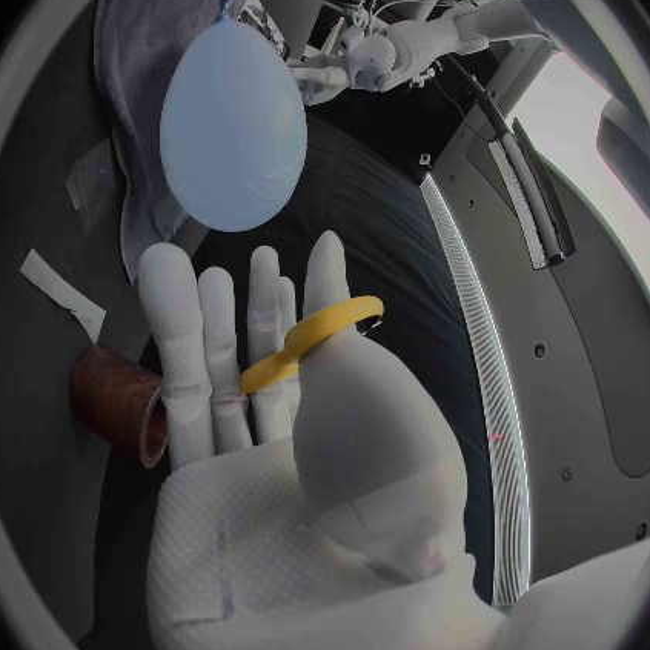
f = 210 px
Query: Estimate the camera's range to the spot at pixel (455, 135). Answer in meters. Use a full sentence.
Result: The distance from the camera to the spot at pixel (455, 135) is 2.02 m.
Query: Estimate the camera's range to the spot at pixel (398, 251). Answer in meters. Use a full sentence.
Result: The distance from the camera to the spot at pixel (398, 251) is 1.47 m.
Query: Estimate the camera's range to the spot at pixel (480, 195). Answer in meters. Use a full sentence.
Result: The distance from the camera to the spot at pixel (480, 195) is 1.58 m.
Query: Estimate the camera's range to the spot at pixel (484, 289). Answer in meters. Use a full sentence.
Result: The distance from the camera to the spot at pixel (484, 289) is 1.39 m.
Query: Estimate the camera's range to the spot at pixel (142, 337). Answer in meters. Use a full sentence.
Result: The distance from the camera to the spot at pixel (142, 337) is 0.25 m.
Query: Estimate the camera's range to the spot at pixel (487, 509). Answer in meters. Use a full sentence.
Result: The distance from the camera to the spot at pixel (487, 509) is 0.80 m.
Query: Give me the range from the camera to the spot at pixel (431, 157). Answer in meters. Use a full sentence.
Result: Looking through the camera, the spot at pixel (431, 157) is about 2.36 m away.
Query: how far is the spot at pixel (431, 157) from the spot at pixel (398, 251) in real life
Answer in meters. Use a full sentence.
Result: The distance of the spot at pixel (398, 251) from the spot at pixel (431, 157) is about 1.96 m.
